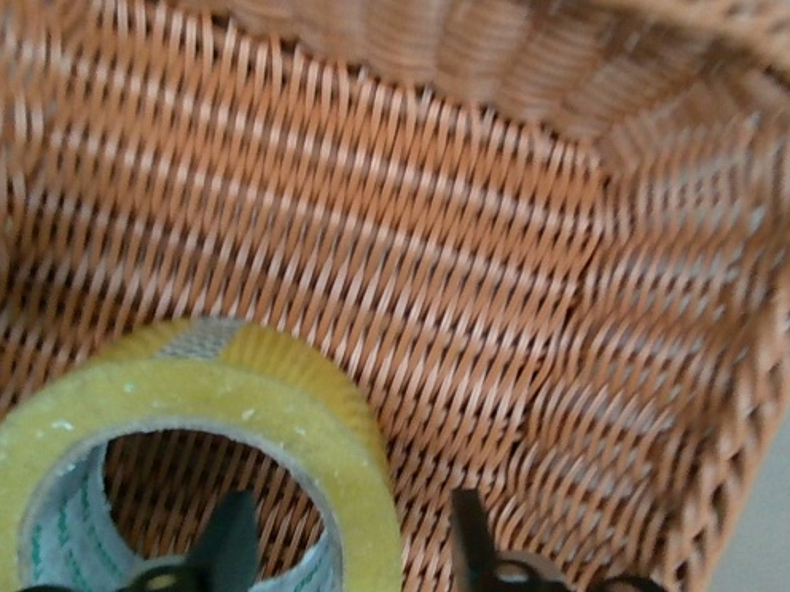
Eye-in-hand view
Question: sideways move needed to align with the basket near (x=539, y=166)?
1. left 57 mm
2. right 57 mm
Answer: 2. right 57 mm

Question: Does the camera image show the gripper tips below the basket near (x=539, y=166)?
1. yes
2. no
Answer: 1. yes

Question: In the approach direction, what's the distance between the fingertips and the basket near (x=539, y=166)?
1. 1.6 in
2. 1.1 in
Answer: 1. 1.6 in

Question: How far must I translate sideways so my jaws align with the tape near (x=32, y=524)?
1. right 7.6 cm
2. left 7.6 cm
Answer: 2. left 7.6 cm

